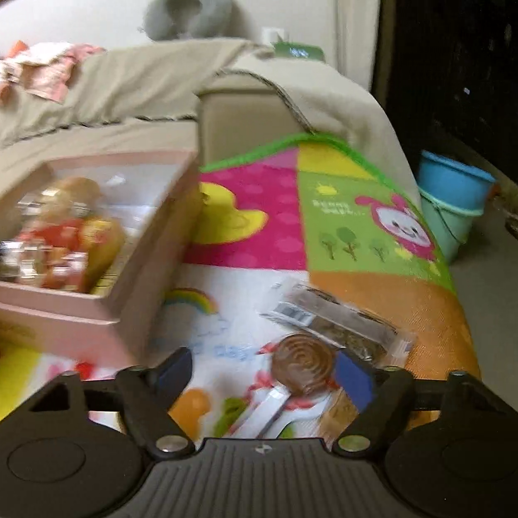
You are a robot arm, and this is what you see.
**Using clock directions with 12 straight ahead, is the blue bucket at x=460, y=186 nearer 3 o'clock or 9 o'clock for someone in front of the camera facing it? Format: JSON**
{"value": "9 o'clock"}

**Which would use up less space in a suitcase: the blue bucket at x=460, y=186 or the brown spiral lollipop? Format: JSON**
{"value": "the brown spiral lollipop"}

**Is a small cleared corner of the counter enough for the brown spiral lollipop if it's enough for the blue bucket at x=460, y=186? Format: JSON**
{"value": "yes"}

